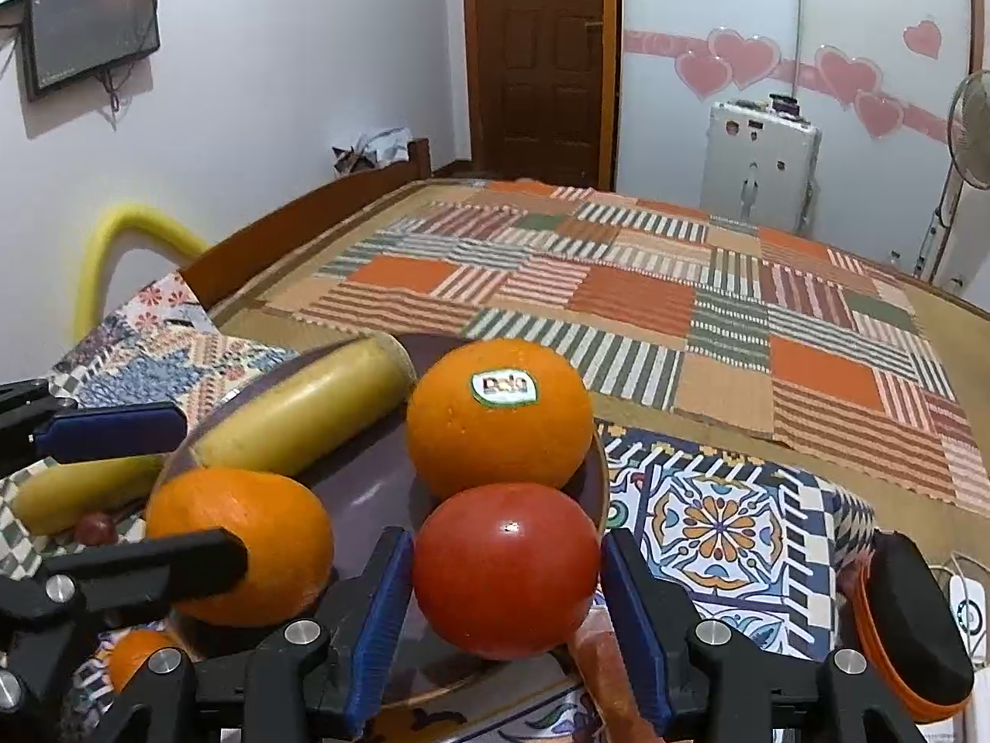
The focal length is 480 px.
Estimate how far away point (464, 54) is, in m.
2.102
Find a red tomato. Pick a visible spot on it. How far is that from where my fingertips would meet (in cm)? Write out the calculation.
Where the fingertips would meet: pixel (506, 557), depth ≈ 12.9 cm
Red tomato: pixel (506, 560), depth ≈ 10.0 cm
Forward = object depth - fingertip depth = 10.0 - 12.9 = -2.9 cm
Right of the fingertips ≈ 0.0 cm
Down from the fingertips ≈ -0.8 cm
Total distance = √(forward² + right² + down²) = √((-2.9)² + 0.0² + (-0.8)²) = 3.0 cm
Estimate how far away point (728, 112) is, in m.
1.175
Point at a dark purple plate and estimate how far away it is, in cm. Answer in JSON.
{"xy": [368, 486], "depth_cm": 19.7}
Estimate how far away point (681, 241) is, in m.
0.876
